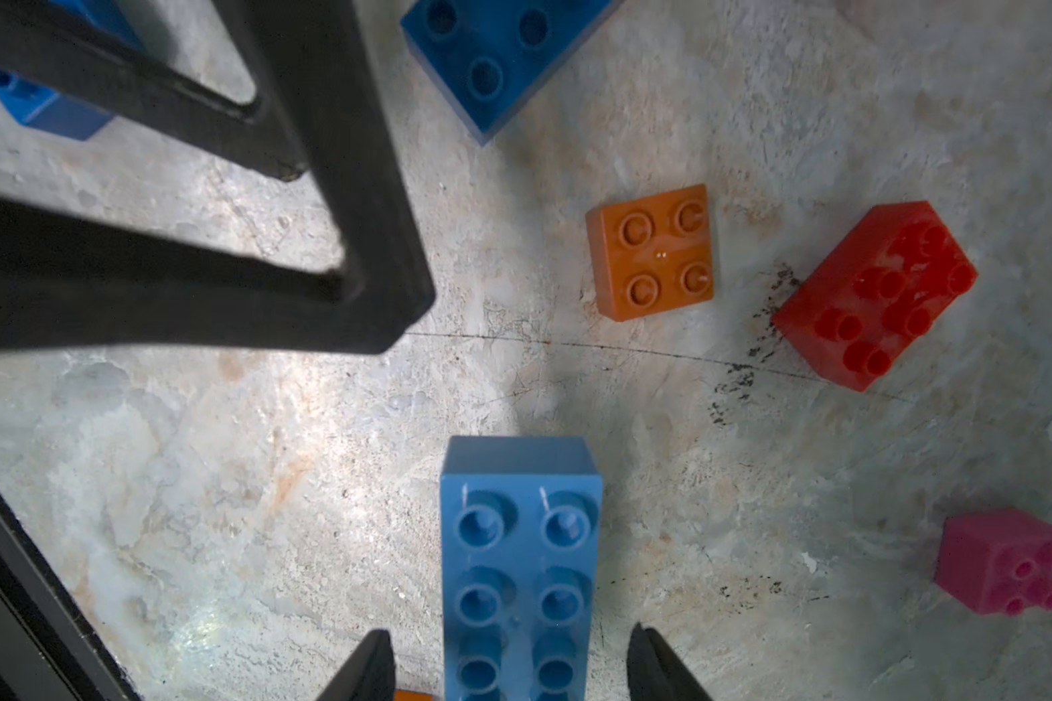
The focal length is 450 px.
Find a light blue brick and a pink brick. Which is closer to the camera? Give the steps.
Light blue brick: at (519, 487), depth ≈ 9.9 cm
Pink brick: at (1006, 559), depth ≈ 17.6 cm
Compare the depths: 9.9 < 17.6
Closer: light blue brick
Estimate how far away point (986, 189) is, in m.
0.154
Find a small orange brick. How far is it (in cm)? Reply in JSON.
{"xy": [648, 236], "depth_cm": 12.6}
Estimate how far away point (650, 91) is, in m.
0.137
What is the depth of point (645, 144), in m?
0.141
